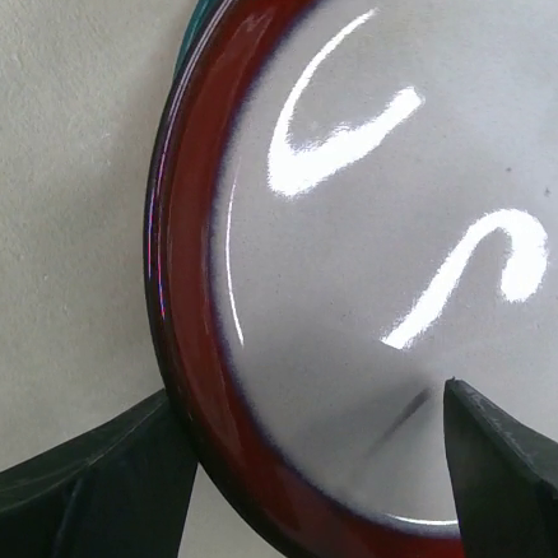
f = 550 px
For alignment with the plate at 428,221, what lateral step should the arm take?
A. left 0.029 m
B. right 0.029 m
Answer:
B.
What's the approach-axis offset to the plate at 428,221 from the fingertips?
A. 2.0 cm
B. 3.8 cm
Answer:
B.
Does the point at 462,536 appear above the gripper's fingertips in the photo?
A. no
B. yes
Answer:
A.
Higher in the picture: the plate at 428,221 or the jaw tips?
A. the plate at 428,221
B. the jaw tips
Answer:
A.
